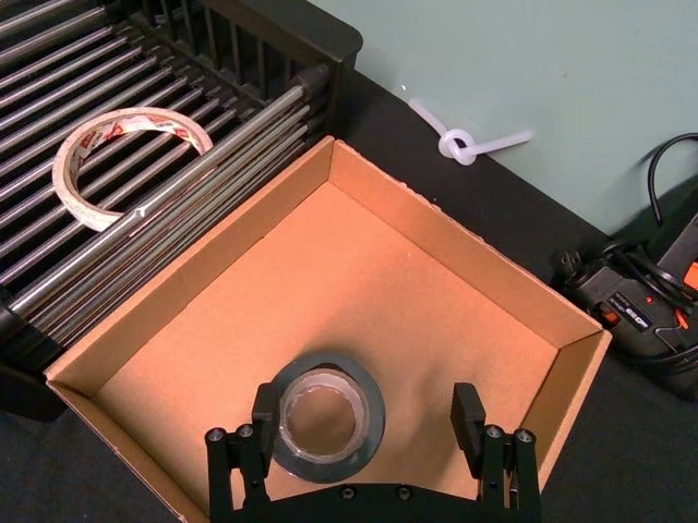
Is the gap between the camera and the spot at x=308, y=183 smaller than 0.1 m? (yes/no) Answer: no
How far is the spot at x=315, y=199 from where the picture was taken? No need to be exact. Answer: Maybe 0.29 m.
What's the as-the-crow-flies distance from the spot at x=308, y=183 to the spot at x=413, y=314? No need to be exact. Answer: Looks like 0.11 m.
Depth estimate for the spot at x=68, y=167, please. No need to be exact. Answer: Looks like 0.25 m.
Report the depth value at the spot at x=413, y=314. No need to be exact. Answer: The depth is 0.26 m.
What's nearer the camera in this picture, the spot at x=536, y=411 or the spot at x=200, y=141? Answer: The spot at x=536, y=411 sits closer.
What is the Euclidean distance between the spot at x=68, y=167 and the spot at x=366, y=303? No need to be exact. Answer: Approximately 0.20 m.
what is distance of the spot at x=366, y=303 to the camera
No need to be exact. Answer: Roughly 0.26 m from the viewpoint.
